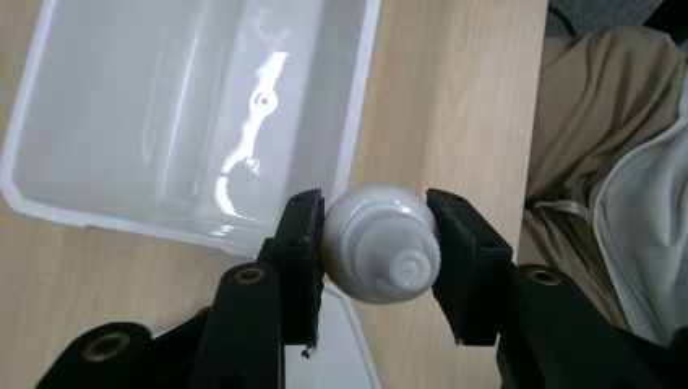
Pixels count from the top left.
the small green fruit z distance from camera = not in the image
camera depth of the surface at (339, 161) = 17.3 cm
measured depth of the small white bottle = 8.0 cm
